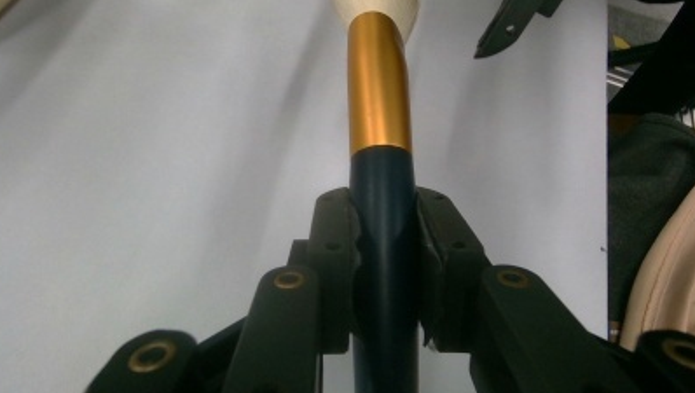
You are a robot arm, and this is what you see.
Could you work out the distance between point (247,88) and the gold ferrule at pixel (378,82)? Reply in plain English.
Estimated: 103 mm.

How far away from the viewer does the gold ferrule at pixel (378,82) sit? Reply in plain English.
It's 93 mm away.

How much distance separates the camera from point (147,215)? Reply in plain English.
146 mm from the camera.

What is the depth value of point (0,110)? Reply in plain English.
Its depth is about 152 mm.

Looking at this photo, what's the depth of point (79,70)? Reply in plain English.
About 166 mm from the camera.

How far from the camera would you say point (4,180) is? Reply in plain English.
It's roughly 142 mm from the lens.

